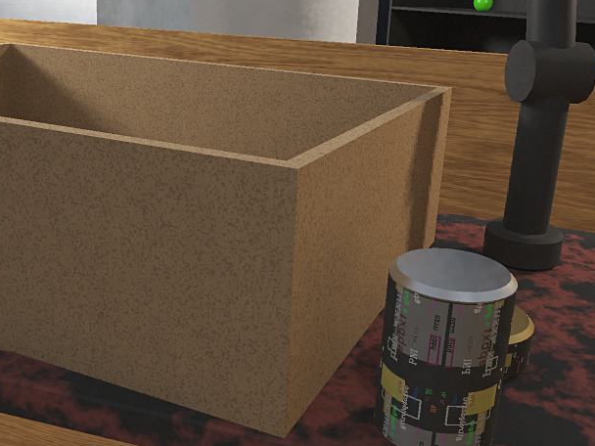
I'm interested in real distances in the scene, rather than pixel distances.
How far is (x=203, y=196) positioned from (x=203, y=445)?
0.161 metres

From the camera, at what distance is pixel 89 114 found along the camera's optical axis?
90.6 centimetres

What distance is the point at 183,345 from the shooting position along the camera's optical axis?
441 mm

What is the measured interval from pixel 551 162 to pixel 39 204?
478 mm

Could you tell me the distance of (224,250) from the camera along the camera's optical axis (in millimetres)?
408

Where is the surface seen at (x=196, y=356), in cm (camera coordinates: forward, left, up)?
(43.9, 6.4, -8.4)

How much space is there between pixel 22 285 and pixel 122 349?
8.9cm

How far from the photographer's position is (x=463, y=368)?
1.280 feet

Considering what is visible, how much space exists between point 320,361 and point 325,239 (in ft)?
0.294

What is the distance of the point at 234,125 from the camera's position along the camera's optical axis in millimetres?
824

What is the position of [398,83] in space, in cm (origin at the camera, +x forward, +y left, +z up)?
(73.1, -10.6, 14.6)

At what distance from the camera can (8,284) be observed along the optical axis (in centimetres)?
49.0

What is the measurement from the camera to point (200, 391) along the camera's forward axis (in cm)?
44.6

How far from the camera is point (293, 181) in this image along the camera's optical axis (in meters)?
0.377

